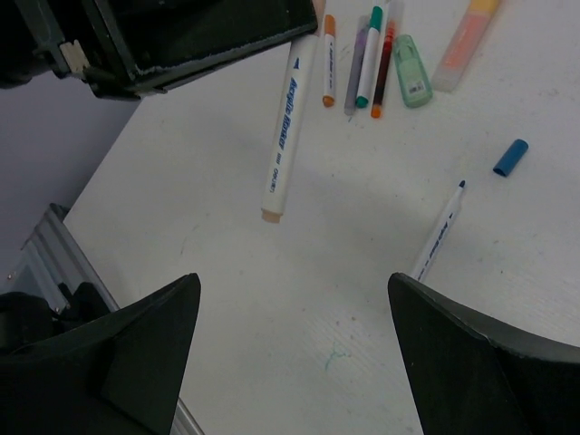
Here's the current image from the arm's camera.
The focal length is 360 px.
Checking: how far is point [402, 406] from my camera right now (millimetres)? 282 mm.
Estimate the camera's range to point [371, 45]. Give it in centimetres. 38.2 cm.
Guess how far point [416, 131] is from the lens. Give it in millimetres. 341 mm.
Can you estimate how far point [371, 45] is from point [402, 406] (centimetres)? 35.2 cm.
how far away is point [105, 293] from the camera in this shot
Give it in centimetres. 47.9 cm.
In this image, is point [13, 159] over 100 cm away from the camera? Nope.
